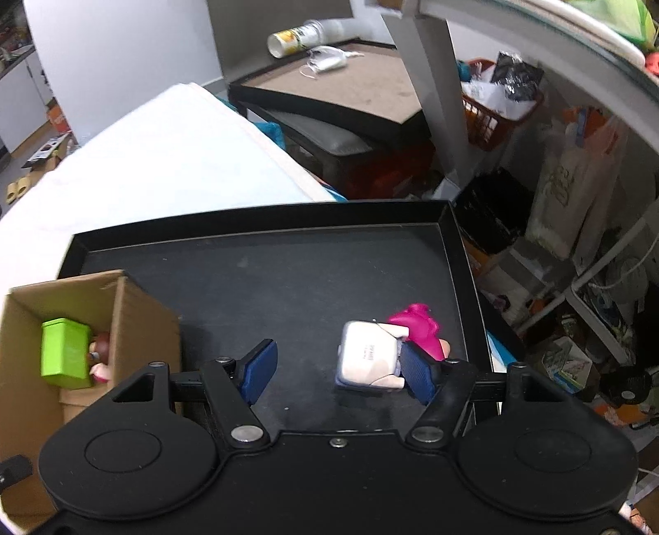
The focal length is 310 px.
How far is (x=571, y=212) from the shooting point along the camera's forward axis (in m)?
0.376

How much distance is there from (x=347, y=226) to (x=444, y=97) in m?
0.176

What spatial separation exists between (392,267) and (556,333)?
609mm

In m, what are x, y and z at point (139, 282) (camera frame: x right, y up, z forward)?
(-0.194, -0.009, 0.254)

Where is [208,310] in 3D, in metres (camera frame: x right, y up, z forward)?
(-0.110, -0.031, 0.241)

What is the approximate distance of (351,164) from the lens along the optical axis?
39.8 cm

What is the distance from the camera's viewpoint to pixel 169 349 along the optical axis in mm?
185

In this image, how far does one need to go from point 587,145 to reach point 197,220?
0.512 metres

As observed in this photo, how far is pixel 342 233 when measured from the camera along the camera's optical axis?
274 mm

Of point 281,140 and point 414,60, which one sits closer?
point 414,60

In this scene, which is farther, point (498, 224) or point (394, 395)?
point (498, 224)

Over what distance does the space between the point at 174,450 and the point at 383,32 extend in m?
0.876

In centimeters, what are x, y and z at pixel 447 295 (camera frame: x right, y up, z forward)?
(9.2, -1.9, 24.7)

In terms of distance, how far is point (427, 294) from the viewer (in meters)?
0.248

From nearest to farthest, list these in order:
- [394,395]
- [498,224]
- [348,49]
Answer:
[394,395] → [498,224] → [348,49]

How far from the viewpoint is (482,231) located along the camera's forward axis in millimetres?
556

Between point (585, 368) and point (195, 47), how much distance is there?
70.70 inches

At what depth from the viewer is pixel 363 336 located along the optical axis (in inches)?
7.45

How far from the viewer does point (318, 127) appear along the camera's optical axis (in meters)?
0.399

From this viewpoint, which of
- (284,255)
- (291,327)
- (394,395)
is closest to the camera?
(394,395)

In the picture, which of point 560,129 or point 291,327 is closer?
point 291,327

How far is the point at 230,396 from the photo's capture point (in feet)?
0.236

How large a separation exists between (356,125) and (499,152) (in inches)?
15.09
